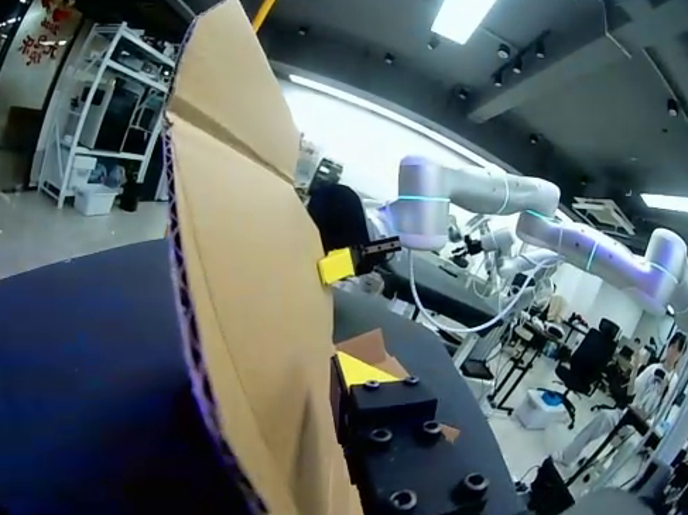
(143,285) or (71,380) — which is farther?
(143,285)

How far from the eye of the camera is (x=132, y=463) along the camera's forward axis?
0.132 metres

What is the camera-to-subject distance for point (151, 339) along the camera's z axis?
269 millimetres

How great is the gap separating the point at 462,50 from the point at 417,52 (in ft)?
2.597

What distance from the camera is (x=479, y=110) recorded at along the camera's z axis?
12.140 ft

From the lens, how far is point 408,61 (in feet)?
12.595

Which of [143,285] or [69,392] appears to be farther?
[143,285]

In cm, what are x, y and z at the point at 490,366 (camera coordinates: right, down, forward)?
(109.5, 79.5, 190.2)

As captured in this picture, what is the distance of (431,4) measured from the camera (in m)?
2.302

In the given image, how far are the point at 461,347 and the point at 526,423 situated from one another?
131.2cm

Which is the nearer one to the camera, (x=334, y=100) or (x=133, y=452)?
(x=133, y=452)

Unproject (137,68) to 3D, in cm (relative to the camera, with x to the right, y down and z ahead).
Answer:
(-201.6, -192.1, 201.1)

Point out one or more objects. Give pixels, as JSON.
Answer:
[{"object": "panel", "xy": [240, 339]}]

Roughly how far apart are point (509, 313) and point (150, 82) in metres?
3.965

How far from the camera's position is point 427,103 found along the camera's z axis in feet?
13.725

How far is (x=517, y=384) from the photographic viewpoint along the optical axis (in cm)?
193.8

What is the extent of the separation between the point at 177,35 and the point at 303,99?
238.2 cm

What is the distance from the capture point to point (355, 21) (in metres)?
3.225
